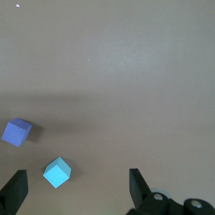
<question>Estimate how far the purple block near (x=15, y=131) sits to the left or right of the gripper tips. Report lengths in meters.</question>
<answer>0.21 meters left</answer>
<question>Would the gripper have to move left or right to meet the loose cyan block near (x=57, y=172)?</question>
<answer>left</answer>
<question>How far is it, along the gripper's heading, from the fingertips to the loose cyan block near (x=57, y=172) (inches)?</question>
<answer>about 14 inches</answer>
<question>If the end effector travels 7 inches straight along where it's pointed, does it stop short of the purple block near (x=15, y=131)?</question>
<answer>yep</answer>
